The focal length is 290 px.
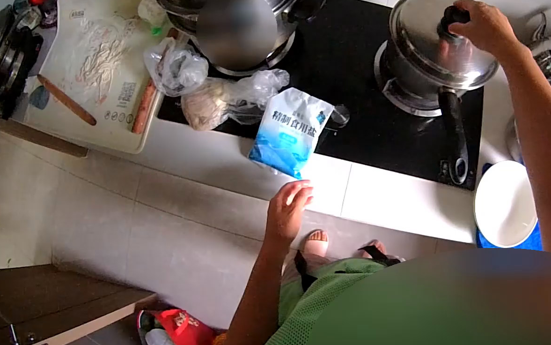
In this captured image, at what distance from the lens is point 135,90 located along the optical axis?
65.8 centimetres

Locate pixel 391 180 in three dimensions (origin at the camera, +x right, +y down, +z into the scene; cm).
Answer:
(22.9, 1.5, 53.8)

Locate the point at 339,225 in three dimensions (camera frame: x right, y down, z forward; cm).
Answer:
(28.6, 24.2, 127.7)

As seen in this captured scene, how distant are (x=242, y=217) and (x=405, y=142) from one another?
2.796 ft

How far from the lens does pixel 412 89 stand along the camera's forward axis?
18.28 inches

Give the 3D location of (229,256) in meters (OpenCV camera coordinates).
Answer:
(-0.239, 0.399, 1.362)

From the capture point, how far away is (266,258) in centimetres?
41.4

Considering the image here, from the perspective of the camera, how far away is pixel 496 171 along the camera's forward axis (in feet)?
1.475

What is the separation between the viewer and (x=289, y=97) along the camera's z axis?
52.2cm

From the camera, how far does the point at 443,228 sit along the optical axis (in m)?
0.500

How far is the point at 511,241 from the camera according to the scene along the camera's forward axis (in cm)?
45.1

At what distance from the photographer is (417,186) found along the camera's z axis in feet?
1.719

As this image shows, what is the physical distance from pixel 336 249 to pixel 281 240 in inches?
36.45

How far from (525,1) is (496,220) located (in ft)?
1.915

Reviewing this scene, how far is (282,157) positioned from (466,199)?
385mm

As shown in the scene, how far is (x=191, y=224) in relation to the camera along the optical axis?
1.396 m

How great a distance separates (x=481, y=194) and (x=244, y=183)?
47.0 cm
